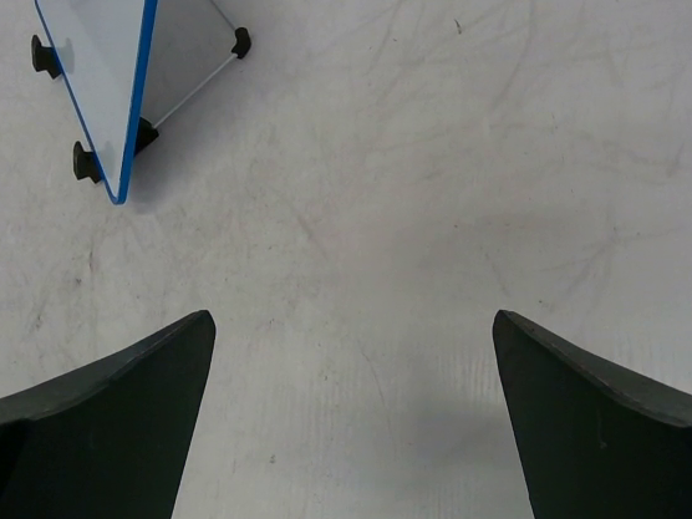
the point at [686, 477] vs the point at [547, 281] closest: The point at [686, 477].
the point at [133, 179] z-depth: 15.9 inches.
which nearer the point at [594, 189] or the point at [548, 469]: The point at [548, 469].
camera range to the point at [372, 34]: 14.0 inches.
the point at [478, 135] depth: 12.0 inches.
